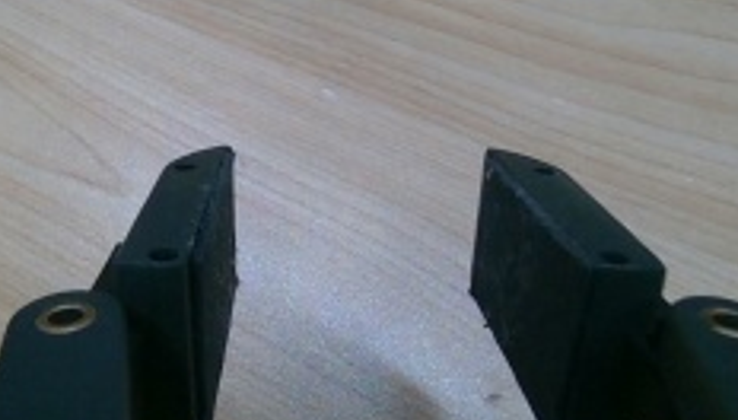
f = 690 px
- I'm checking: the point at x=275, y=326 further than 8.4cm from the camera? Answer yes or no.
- yes
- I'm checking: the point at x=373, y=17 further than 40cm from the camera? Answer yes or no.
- no
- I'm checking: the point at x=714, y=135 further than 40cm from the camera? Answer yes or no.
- no
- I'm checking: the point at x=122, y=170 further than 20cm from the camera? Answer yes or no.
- no
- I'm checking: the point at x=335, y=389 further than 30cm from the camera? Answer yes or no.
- no
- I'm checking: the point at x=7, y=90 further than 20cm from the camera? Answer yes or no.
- no
